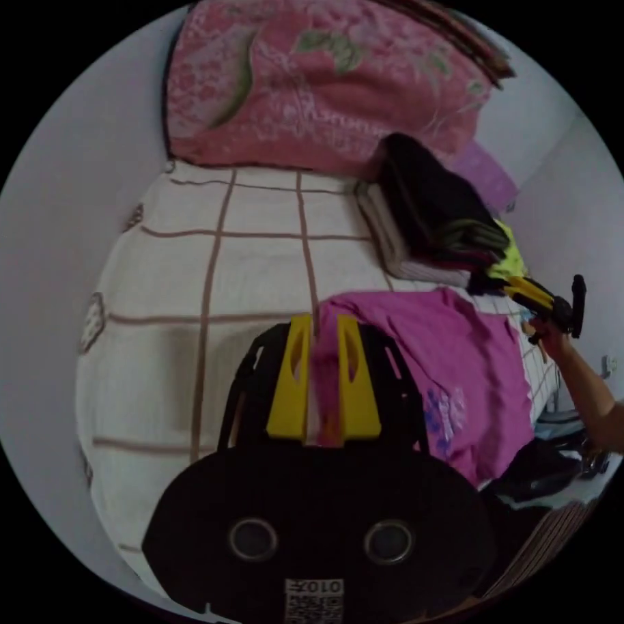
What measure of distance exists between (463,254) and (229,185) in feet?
1.95

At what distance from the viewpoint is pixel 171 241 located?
1.026ft

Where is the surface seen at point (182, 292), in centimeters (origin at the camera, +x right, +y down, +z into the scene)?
(-22.0, -3.5, 28.2)

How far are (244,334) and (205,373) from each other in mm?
83

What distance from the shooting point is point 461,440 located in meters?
0.28

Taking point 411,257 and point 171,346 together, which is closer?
point 171,346

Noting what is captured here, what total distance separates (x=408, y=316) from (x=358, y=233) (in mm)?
240

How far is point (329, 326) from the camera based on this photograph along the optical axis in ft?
1.00

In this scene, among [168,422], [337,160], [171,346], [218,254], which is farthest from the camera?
[337,160]

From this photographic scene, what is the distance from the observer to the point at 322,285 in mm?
357

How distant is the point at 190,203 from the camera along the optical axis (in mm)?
361

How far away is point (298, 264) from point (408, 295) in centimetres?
24.5

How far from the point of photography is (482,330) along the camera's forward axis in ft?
1.33

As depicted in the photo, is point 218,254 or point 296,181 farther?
point 296,181

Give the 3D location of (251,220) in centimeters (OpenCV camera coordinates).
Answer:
(-13.5, -20.4, 39.0)

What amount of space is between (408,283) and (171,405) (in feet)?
1.73

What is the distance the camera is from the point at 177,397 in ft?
0.70

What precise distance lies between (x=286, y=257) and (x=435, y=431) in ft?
1.49

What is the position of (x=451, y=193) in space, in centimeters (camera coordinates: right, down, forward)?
(28.6, -24.9, 28.7)

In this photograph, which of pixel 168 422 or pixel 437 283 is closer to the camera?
pixel 168 422

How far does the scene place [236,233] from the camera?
1.197 feet

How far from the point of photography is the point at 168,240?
31.1cm

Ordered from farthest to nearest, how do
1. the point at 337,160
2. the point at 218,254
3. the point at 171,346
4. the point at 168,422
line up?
the point at 337,160
the point at 218,254
the point at 171,346
the point at 168,422
